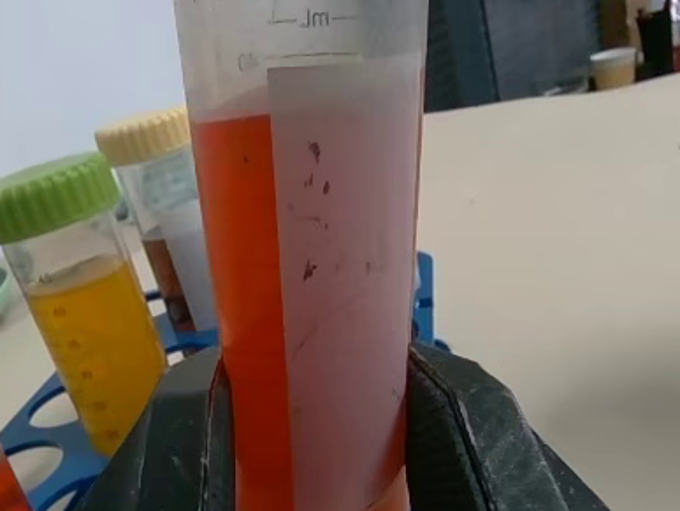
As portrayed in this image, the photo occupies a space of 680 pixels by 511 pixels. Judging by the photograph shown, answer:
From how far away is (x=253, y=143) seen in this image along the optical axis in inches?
2.96

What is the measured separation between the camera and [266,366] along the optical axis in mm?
83

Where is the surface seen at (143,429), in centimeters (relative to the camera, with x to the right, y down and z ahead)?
(-2.2, 2.0, 7.6)

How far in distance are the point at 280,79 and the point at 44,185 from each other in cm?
10.2

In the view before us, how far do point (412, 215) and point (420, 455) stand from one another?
0.099ft

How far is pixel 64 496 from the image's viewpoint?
0.165m

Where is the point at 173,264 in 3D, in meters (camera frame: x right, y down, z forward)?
(-0.056, 0.003, 0.229)

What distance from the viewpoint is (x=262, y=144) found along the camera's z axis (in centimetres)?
7.5

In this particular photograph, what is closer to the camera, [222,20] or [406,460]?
[222,20]

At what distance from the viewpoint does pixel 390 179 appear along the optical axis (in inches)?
3.10

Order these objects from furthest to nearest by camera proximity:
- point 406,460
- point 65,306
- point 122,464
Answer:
point 65,306, point 406,460, point 122,464

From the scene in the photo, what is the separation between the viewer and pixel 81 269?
16.2 centimetres

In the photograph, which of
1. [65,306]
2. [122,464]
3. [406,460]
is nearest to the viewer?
[122,464]

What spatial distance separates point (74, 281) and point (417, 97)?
0.113 metres

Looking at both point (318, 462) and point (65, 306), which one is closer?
point (318, 462)

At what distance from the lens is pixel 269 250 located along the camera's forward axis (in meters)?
0.078

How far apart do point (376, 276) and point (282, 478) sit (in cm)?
3.0

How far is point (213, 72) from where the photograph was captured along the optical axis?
0.247ft

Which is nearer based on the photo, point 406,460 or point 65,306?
point 406,460

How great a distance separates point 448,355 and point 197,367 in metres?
0.033

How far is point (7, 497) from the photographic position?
0.363 ft

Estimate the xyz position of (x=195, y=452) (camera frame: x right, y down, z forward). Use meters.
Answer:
(-0.015, 0.021, 0.071)

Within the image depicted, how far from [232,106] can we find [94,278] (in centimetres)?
10.4
